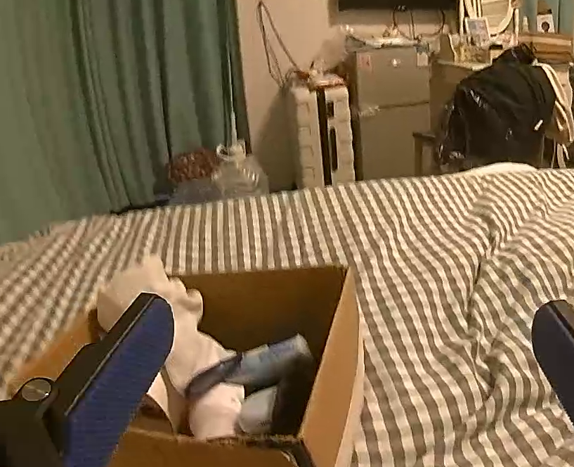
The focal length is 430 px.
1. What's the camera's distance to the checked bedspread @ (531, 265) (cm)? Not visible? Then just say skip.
46cm
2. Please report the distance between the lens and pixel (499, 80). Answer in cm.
134cm
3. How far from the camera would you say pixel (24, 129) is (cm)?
142cm
